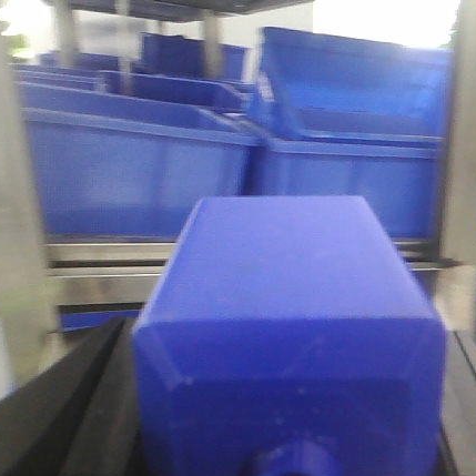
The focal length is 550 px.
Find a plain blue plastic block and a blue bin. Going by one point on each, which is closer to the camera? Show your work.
Plain blue plastic block: pixel (290, 366), depth ≈ 7.7 cm
Blue bin: pixel (171, 91), depth ≈ 117.3 cm
Comparison: 7.7 < 117.3
Answer: plain blue plastic block
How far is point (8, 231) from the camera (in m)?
0.60
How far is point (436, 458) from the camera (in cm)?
8.2
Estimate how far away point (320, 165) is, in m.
0.79
